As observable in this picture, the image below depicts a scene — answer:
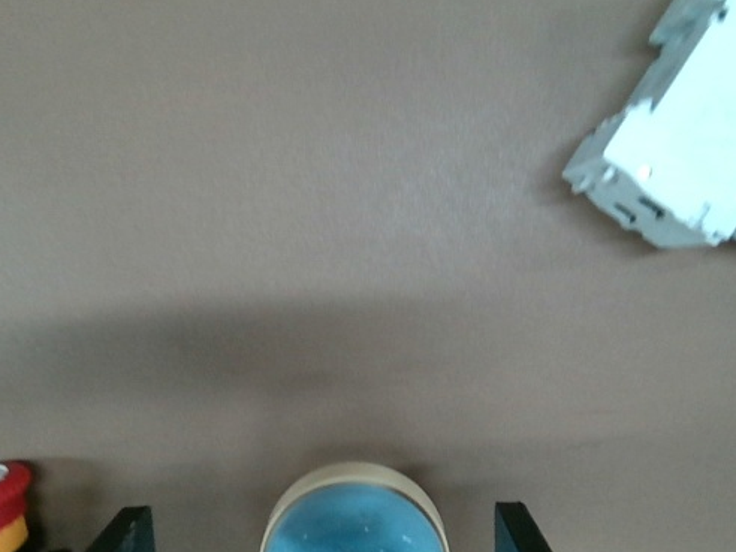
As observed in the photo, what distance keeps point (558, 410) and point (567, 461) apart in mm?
18

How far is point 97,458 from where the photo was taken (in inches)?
7.64

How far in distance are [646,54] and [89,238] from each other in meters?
0.195

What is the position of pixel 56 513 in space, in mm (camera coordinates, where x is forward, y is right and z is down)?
(194, -108, 83)

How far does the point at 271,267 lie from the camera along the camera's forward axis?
0.636ft

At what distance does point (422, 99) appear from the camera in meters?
0.193

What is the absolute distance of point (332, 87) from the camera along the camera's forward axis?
0.193 metres

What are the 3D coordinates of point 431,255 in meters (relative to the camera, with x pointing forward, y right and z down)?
(0.194, 0.021, -0.007)

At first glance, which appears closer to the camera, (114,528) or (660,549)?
(114,528)

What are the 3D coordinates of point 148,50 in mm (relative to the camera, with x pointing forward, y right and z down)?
(192, -72, -74)

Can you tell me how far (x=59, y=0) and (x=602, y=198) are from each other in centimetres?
18.8

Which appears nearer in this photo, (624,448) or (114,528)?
(114,528)

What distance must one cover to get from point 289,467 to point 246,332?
0.049 meters

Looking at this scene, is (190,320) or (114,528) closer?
(114,528)

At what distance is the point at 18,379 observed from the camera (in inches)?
7.61

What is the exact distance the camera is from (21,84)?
19.2 centimetres

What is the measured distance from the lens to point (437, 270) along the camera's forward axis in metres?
0.194

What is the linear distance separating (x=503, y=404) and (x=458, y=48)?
119 mm

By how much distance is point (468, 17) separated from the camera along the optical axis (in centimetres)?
19.3

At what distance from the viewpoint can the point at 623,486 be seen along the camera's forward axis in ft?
0.643

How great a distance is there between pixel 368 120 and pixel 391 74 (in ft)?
0.055
